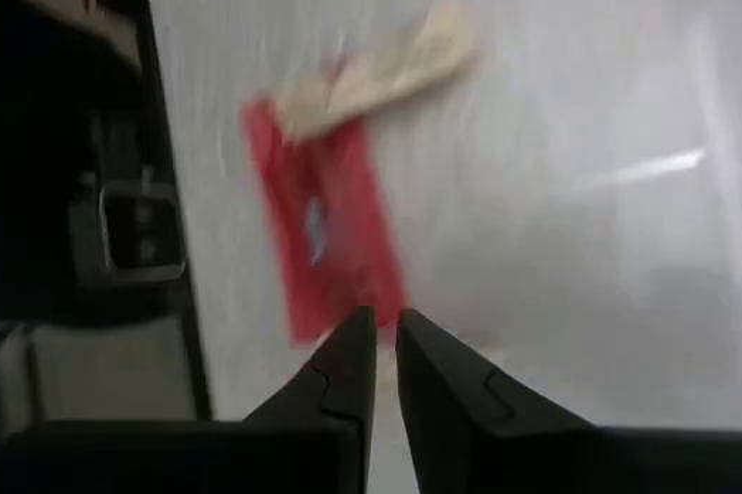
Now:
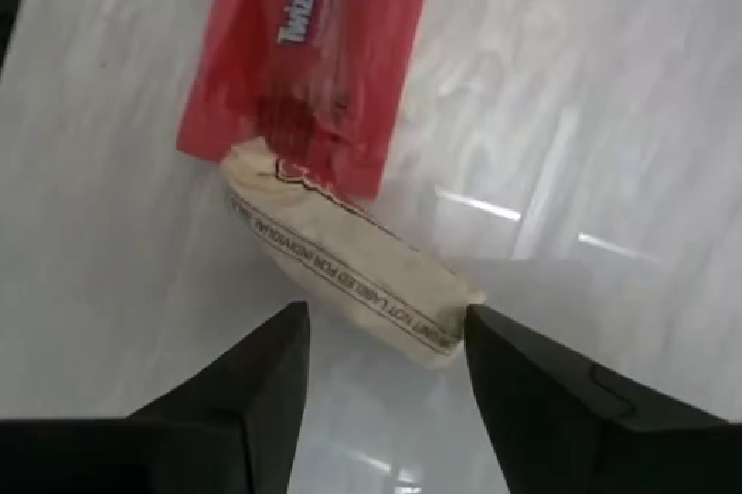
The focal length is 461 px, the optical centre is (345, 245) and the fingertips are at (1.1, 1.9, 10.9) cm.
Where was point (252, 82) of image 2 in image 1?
[312, 292]
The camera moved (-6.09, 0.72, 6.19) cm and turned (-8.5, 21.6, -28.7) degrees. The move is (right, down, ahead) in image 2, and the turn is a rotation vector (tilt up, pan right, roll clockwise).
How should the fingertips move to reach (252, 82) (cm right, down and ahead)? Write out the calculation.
Match in image 1: (312, 292)
Lens distortion: small
Corrected for the turn = (312, 292) rotated by (8.5, -21.6, 28.7) degrees = (127, 156)
Parallax in x = 127 - 252 = -125 px
Pixels from centre = 127 - 345 = -218 px
Depth = (focal length * move right - pixels from centre * move ahead) / parallax = (461 * (-6.09) - (-218) * 6.19) / (-125) = (-2807.49 - (-1349.42)) / (-125) = -1458.07 / (-125) = 11.7 cm
Right of the camera = (x - centre x) * depth / focal length = (252 - 345) * 11.7 / 461 = -2.4 cm
Down from the camera = (y - centre y) * depth / focal length = (82 - 245) * 11.7 / 461 = -4.1 cm
Offset = (right, down, depth) - fingertips = (-2.4, -4.1, 11.7) - (1.1, 1.9, 10.9) = (-3.5, -6.0, 0.8) cm
Between the fingers? no
